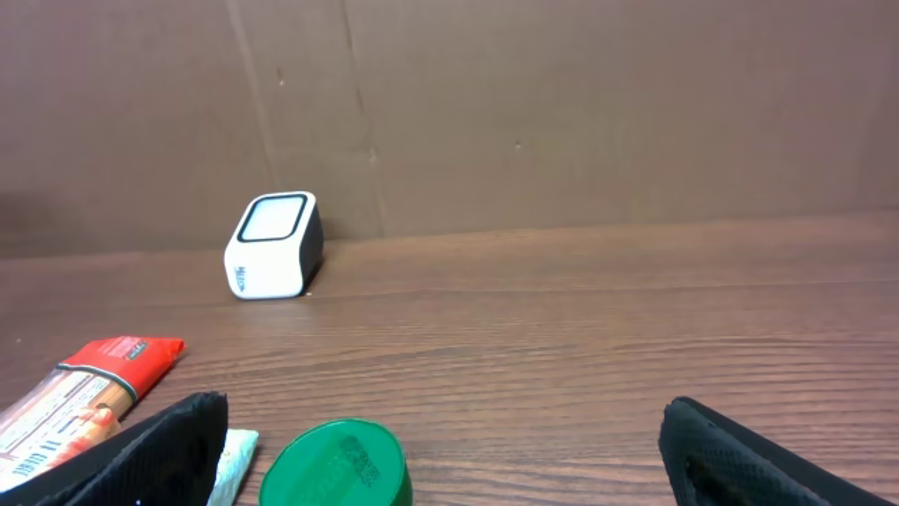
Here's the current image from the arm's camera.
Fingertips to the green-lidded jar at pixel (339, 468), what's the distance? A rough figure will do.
Measured from the fingertips, the green-lidded jar at pixel (339, 468) is 5 inches away.
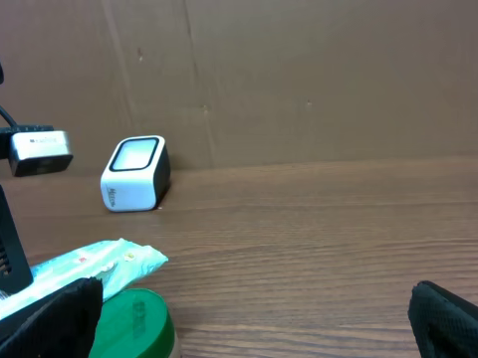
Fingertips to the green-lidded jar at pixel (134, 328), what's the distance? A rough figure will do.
Measured from the fingertips, the green-lidded jar at pixel (134, 328) is 6 inches away.
